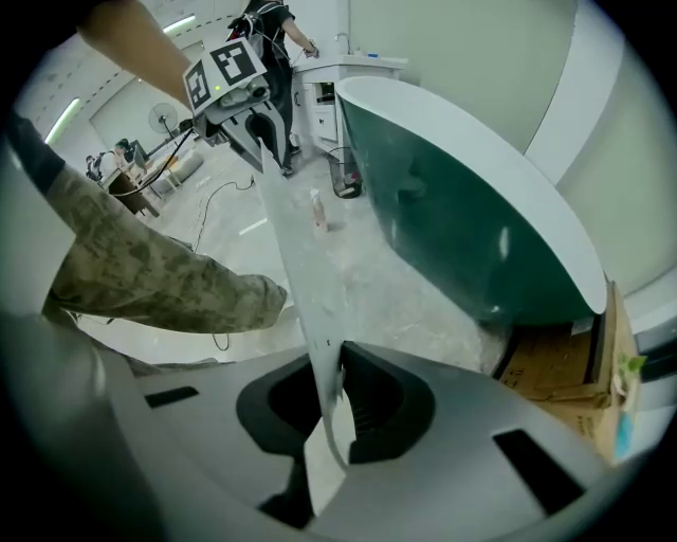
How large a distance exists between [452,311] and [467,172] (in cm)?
66.6

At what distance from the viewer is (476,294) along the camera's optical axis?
0.522 meters

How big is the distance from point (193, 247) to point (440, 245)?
153.6 cm

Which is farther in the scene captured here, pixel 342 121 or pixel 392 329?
pixel 342 121

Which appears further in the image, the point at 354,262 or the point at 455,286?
the point at 354,262

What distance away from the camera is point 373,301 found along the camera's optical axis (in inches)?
29.15

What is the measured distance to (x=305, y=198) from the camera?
1094 millimetres

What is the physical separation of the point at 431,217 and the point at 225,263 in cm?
109.7

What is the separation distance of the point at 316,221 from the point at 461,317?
923 millimetres

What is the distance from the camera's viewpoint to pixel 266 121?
0.603ft

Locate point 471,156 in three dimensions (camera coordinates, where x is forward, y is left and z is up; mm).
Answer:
(252, -285, 235)

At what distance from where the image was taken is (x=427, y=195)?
423mm

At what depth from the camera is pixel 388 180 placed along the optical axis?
1.669ft

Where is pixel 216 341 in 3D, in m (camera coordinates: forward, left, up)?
(0.666, 0.639, -0.399)

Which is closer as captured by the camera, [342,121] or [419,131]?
[419,131]

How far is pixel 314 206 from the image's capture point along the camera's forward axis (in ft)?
2.642

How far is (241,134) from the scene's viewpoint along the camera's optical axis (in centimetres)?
16.4
